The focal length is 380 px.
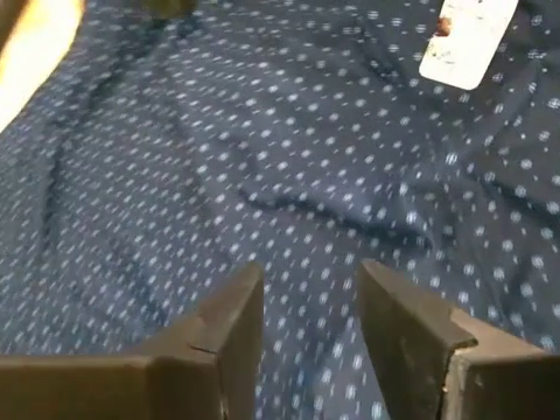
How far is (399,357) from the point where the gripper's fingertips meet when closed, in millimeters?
37

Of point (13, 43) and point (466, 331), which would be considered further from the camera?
point (13, 43)

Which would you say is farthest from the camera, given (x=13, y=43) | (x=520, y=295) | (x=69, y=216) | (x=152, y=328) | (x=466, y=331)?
(x=13, y=43)

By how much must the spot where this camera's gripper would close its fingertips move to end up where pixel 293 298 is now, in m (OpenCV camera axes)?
(-0.001, 0.038, 0.136)

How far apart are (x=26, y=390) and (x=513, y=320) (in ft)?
0.69

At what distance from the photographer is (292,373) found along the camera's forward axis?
0.24m

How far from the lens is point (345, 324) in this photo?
0.753 feet

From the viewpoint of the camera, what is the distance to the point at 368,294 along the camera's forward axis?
0.307 feet

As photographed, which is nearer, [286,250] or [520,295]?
[520,295]

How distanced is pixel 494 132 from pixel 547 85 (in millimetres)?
33

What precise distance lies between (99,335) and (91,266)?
2.61 inches

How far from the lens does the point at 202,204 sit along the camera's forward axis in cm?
29.9

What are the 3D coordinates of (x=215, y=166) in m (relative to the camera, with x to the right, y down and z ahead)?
(-0.050, -0.034, 0.295)

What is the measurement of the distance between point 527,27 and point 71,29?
46.6 cm

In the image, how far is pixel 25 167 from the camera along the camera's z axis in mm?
460

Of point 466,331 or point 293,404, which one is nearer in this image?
point 466,331

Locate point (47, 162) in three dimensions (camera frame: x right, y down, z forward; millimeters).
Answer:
(-269, -55, 433)

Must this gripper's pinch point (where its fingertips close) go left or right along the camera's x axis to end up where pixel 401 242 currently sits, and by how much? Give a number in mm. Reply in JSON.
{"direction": "right", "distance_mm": 60}

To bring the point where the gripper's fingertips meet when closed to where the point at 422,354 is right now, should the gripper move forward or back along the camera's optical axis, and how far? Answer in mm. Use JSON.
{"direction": "back", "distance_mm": 42}

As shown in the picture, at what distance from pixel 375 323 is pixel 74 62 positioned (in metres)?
0.47

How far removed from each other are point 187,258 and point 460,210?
0.660 ft

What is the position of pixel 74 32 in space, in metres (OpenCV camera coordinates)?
(-0.242, -0.209, 0.440)

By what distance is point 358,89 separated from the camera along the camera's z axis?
0.24m

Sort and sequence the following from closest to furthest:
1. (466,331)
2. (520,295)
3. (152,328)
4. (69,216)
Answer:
(466,331), (520,295), (152,328), (69,216)

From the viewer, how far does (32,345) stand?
407 millimetres

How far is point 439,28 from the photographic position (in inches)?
8.51

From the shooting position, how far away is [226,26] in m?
0.31
